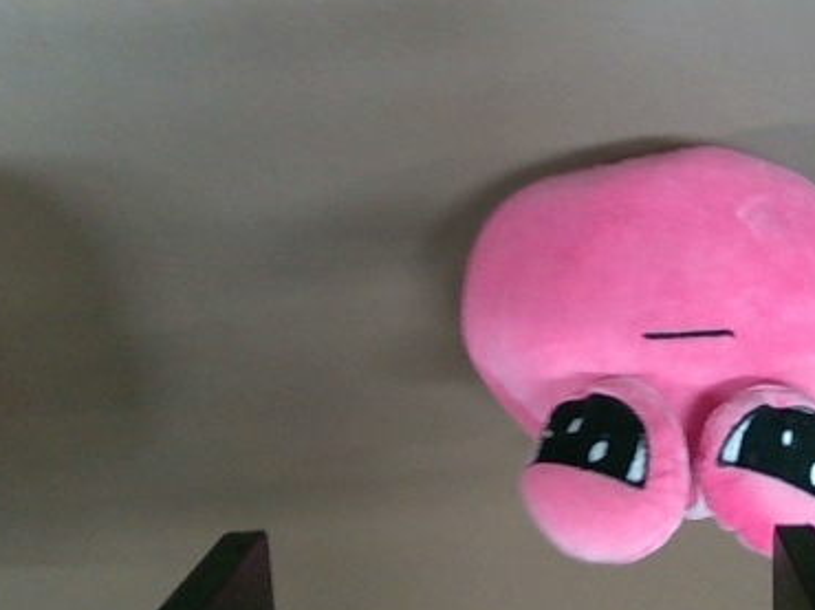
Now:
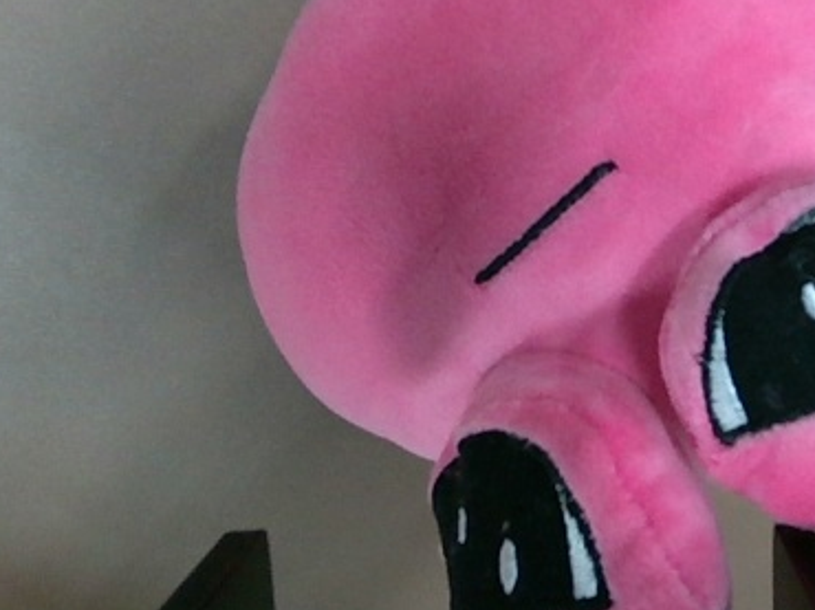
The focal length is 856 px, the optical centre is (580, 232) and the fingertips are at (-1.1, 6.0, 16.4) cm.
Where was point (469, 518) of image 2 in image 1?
[584, 424]
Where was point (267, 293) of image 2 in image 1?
[497, 274]
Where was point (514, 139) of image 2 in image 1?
[705, 294]
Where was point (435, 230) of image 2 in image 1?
[642, 301]
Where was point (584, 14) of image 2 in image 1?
[762, 269]
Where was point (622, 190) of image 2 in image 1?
[730, 347]
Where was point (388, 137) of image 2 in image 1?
[652, 251]
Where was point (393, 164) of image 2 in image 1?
[646, 262]
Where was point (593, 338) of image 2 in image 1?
[676, 394]
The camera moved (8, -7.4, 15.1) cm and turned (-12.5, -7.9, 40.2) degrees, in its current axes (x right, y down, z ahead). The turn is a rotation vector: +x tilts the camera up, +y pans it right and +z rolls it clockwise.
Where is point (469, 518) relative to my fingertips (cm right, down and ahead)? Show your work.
Same point in image 1: (584, 424)
Lens distortion: small
Corrected for the turn = (584, 424) rotated by (12.5, 7.9, -40.2) degrees = (753, 163)
Parallax in y = 163 − 518 = -355 px
Pixels from centre = 163 − 232 = -69 px
Depth = (focal length × move down − pixels from centre × move ahead) ÷ parallax = (856 × (-7.4) − (-69) × 15.1) ÷ (-355) = (-6334.4 − (-1041.9)) ÷ (-355) = -5292.5 ÷ (-355) = 14.9 cm
Right of the camera = (x − centre x) × depth ÷ focal length = (469 − 580) × 14.9 ÷ 856 = -1.9 cm
Down from the camera = (y − centre y) × depth ÷ focal length = (518 − 232) × 14.9 ÷ 856 = 5.0 cm
Offset = (right, down, depth) − fingertips = (-1.9, 5.0, 14.9) − (-1.1, 6.0, 16.4) = (-0.8, -1.0, -1.5) cm
Between the fingers? maybe
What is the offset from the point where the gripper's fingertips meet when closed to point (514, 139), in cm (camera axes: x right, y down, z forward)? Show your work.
Same point in image 1: (705, 294)
Lens distortion: small
Corrected for the turn = (705, 294) rotated by (12.5, 7.9, -40.2) degrees = (769, -22)
Parallax in x = 769 − 514 = 255 px
Pixels from centre = 769 − 580 = 189 px
Depth = (focal length × move right − pixels from centre × move ahead) ÷ parallax = (856 × 8 − 189 × 15.1) ÷ 255 = (6848 − 2853.9) ÷ 255 = 3994.1 ÷ 255 = 15.7 cm
Right of the camera = (x − centre x) × depth ÷ focal length = (514 − 580) × 15.7 ÷ 856 = -1.2 cm
Down from the camera = (y − centre y) × depth ÷ focal length = (139 − 232) × 15.7 ÷ 856 = -1.7 cm
Offset = (right, down, depth) − fingertips = (-1.2, -1.7, 15.7) − (-1.1, 6.0, 16.4) = (-0.1, -7.7, -0.7) cm
Between the fingers? no
